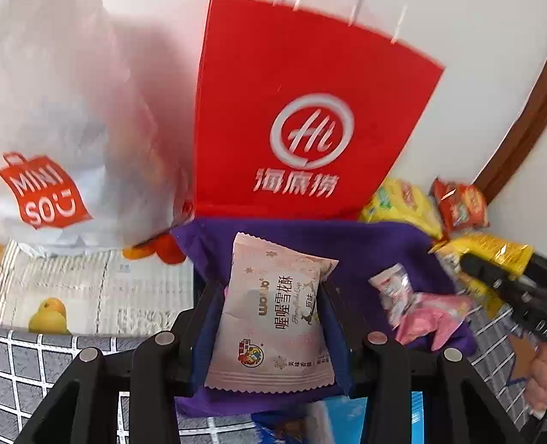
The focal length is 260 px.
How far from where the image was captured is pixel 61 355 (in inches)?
6.54

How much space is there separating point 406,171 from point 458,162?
0.529 ft

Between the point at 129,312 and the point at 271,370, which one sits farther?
the point at 129,312

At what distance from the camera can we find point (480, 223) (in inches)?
19.29

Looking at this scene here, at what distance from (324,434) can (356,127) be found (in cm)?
28.5

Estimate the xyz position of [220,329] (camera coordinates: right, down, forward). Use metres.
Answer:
(-0.020, 0.042, 0.095)

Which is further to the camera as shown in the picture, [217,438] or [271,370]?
[217,438]

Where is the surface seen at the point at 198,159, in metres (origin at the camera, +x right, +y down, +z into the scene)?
(-0.073, -0.061, 0.247)

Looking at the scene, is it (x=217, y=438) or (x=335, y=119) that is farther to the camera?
(x=335, y=119)

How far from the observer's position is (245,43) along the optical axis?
16.6 cm

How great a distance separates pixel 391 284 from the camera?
30.0cm

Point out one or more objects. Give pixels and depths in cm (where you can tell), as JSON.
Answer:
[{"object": "white plastic shopping bag", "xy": [51, 116]}, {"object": "red paper bag", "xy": [296, 116], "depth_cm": 22.9}, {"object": "small pink sweet wrapper", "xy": [433, 317], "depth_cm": 24.8}, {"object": "purple cloth bag", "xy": [360, 248], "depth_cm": 35.7}, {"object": "snowflake-crisp packet", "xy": [274, 309], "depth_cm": 9.8}]

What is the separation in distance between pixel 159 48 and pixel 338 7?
210mm

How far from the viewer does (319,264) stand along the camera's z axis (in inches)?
4.49

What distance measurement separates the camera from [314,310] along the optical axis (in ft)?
0.327

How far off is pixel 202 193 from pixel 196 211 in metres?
0.028

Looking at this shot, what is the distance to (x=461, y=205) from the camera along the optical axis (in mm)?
469

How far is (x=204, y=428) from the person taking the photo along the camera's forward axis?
6.90 inches
